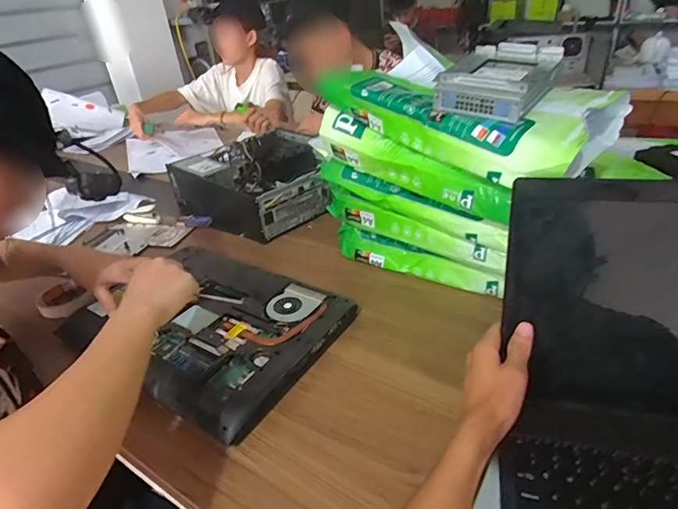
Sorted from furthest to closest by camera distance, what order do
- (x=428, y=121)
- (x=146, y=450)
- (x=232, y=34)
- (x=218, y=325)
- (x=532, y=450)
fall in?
(x=232, y=34) → (x=218, y=325) → (x=428, y=121) → (x=146, y=450) → (x=532, y=450)

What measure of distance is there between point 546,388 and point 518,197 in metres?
0.206

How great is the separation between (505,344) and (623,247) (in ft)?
0.649

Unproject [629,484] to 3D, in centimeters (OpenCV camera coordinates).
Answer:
(25.9, 20.4, 38.7)

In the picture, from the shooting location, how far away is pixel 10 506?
26.3 cm

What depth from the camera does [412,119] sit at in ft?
1.891

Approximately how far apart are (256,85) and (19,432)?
1.598m

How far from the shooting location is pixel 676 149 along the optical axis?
2.539 feet

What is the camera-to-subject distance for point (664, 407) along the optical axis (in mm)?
442

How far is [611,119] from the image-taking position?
622 millimetres

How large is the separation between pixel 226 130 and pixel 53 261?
42.39 inches

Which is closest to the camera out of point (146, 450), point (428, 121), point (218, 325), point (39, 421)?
point (39, 421)

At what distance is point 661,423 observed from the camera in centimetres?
42.8

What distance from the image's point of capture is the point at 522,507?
14.92 inches

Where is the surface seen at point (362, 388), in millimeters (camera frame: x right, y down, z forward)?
(29, 165, 537)

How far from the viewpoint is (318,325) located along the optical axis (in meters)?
0.591

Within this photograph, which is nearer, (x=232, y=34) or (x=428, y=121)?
(x=428, y=121)

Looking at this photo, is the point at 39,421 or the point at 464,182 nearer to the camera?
the point at 39,421

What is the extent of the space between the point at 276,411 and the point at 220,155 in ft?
2.792

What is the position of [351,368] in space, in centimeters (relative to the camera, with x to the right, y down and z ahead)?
(1.6, 14.7, 56.4)

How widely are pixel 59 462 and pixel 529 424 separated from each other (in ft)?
1.349

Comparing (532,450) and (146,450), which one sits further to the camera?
(146,450)

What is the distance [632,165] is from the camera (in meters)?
0.745
